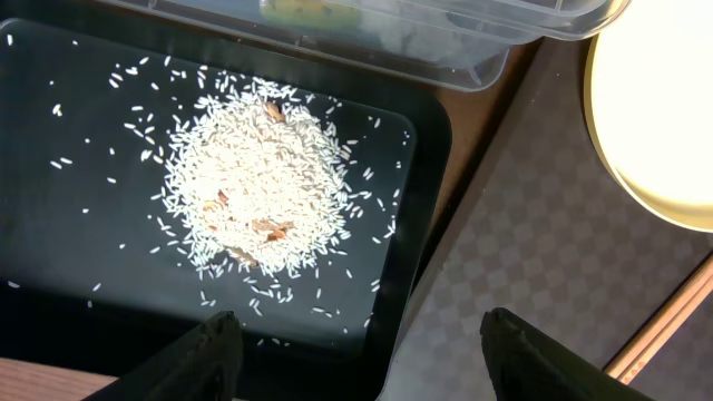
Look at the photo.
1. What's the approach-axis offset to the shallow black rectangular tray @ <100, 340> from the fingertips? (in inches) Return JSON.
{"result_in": 3.5}
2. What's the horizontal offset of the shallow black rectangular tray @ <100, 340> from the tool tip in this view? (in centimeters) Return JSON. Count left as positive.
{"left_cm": 15.8}
